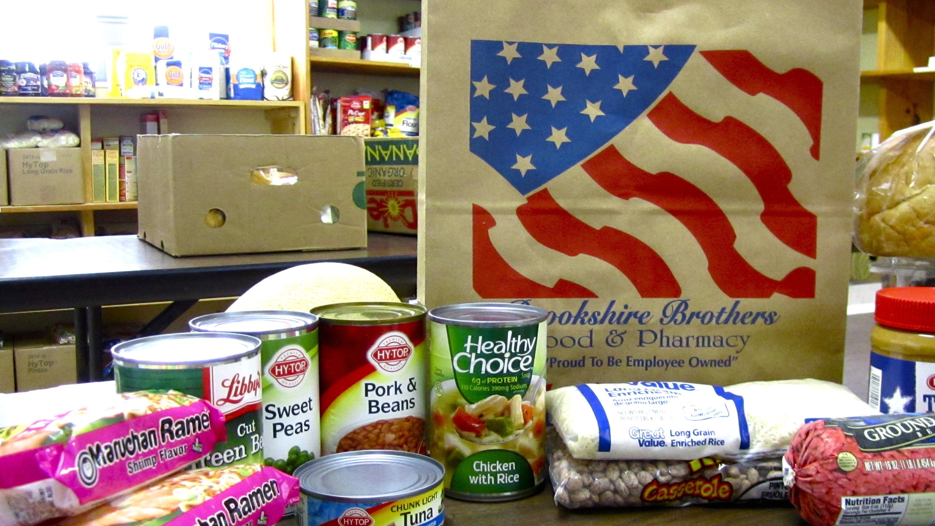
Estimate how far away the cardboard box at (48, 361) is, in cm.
343.9
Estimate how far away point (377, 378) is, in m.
0.672
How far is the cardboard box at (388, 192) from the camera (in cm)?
238.3
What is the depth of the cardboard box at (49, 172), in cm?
363.5
